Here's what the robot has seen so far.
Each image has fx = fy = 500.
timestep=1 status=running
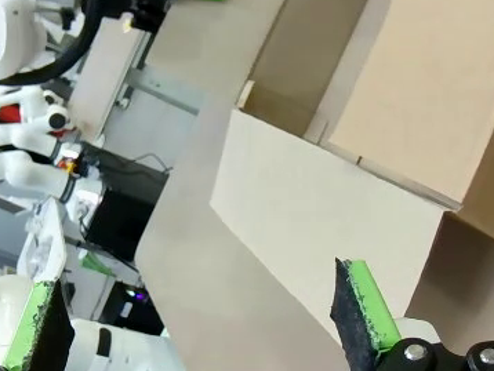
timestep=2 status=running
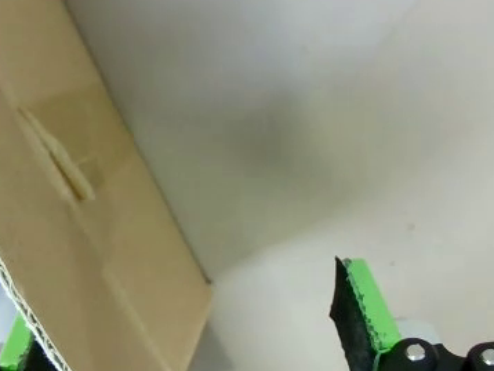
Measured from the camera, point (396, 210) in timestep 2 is 0.286 m away.
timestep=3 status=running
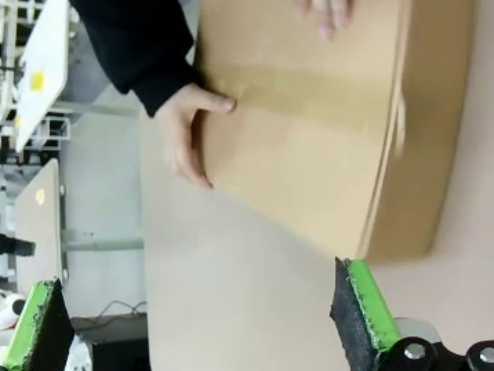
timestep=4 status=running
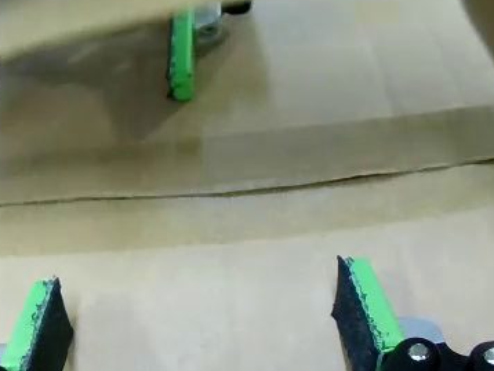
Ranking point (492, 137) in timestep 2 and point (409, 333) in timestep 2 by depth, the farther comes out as point (492, 137) in timestep 2.
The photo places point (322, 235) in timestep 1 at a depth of 0.391 m.
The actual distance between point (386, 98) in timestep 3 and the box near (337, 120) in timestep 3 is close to 0.059 m.
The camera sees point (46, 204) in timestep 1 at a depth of 2.257 m.
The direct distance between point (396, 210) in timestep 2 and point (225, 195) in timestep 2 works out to 0.101 m.
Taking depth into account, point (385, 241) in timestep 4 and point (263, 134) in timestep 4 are 0.063 m apart.
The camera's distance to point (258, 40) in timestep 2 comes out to 0.267 m.
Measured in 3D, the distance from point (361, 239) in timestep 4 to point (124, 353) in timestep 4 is 0.084 m.
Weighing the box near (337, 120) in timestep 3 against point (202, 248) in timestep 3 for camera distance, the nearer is the box near (337, 120) in timestep 3.
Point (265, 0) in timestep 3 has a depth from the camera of 0.519 m.
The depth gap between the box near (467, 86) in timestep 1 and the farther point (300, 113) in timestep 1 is 0.322 m.
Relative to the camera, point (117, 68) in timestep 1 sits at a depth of 1.803 m.
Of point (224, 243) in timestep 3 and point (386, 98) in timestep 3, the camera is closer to point (386, 98) in timestep 3.
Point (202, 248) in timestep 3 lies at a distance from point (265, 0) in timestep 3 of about 0.461 m.
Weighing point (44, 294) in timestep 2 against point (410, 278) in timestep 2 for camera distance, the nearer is point (44, 294) in timestep 2.
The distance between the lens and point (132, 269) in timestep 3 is 3.195 m.
